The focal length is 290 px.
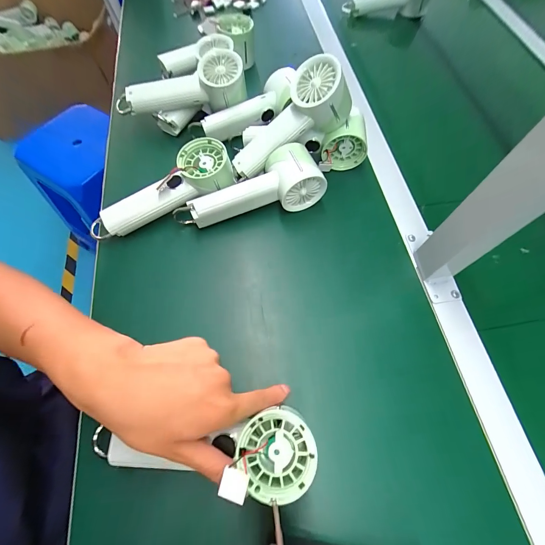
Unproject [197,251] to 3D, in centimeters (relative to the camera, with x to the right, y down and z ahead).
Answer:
(-10.4, -3.0, 40.2)

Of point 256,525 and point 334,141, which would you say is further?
point 334,141

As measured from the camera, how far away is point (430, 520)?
43.1cm

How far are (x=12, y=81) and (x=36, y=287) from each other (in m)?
1.235

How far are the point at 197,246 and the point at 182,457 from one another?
0.835ft

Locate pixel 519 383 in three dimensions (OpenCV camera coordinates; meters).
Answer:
(0.290, 0.130, 0.339)

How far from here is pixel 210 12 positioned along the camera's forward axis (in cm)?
60.7

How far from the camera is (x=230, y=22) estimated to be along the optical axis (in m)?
0.517

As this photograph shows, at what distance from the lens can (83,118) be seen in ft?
2.715

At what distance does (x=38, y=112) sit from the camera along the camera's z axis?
1079mm

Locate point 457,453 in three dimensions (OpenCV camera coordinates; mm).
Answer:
(276, 270, 432)

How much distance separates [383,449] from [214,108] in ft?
1.968

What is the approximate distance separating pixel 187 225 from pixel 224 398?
0.233 m

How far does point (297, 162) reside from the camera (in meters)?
0.345

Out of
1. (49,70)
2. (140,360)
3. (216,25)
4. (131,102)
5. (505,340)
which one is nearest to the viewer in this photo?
(140,360)

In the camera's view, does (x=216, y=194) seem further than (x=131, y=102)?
No

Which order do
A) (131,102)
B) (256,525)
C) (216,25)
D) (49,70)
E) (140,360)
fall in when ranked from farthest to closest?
(49,70)
(216,25)
(131,102)
(256,525)
(140,360)

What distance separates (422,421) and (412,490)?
0.104 metres

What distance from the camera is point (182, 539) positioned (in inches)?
10.60

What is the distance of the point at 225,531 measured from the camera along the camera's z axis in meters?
0.277

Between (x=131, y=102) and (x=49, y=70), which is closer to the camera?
(x=131, y=102)

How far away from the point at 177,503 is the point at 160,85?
51.8 cm

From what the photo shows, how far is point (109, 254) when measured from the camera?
37.5 centimetres
